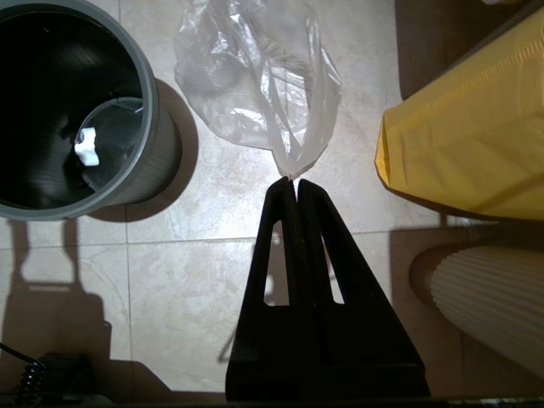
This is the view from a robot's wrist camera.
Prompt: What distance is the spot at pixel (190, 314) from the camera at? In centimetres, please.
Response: ~67.2 centimetres

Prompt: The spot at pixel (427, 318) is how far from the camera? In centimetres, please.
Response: ~68.2 centimetres

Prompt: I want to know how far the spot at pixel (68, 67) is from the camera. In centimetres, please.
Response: ~53.1 centimetres

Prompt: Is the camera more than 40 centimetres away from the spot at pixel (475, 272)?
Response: yes

